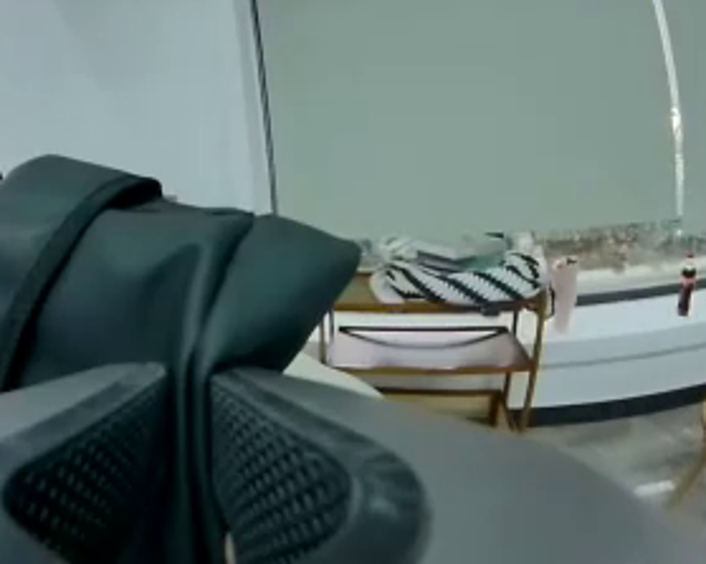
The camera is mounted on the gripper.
Q: Along the viewing direction, how far away is pixel (26, 79)?
(A) 2.45 meters
(B) 1.30 meters
A: B
Q: Please tell me the depth of pixel (153, 3) as seen from the camera.
(A) 0.36 meters
(B) 0.53 meters
(C) 1.19 meters
(D) 0.79 meters
A: C
Q: How big is the depth gap between pixel (287, 89) and pixel (497, 299)?
(A) 1.27 meters
(B) 2.57 meters
(C) 0.63 meters
(D) 0.31 meters
A: D
Q: Can you tell how far pixel (132, 31) is from the camera?
(A) 3.32 meters
(B) 1.23 meters
(C) 2.02 meters
A: B
Q: I'd like to know the distance between pixel (196, 11) and pixel (497, 299).
(A) 0.38 meters
(B) 1.50 meters
(C) 0.76 meters
(D) 0.20 meters
A: B
Q: Estimate the distance from the camera to pixel (196, 11).
(A) 0.80 meters
(B) 1.21 meters
A: B
Q: In this picture, how far from the camera is pixel (370, 190)?
(A) 0.73 meters
(B) 1.61 meters
A: B
